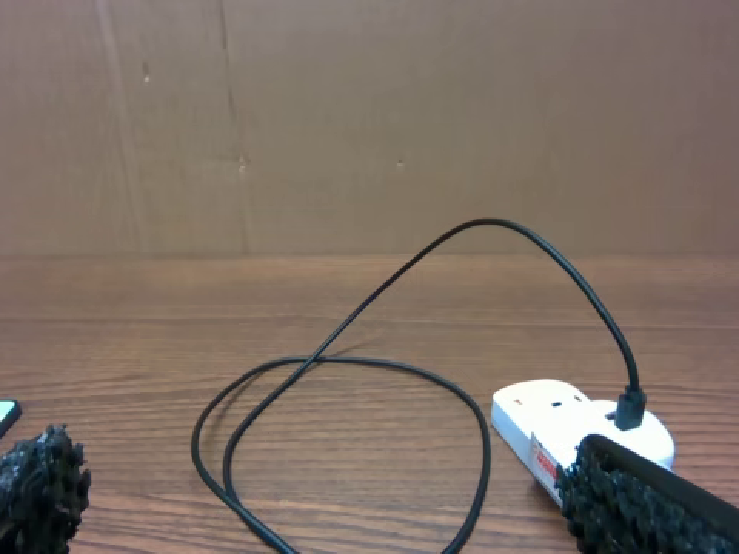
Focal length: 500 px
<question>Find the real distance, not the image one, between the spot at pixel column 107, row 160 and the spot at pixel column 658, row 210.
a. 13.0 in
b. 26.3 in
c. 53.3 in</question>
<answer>b. 26.3 in</answer>
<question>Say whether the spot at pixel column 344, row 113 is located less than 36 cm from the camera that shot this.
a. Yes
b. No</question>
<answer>b. No</answer>
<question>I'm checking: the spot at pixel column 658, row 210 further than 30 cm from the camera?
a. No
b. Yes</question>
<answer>b. Yes</answer>
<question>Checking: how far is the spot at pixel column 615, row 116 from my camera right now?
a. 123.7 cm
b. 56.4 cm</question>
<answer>b. 56.4 cm</answer>
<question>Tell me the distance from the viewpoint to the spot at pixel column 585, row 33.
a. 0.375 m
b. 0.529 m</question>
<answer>b. 0.529 m</answer>
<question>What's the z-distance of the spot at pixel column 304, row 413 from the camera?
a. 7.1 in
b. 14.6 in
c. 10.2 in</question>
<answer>b. 14.6 in</answer>
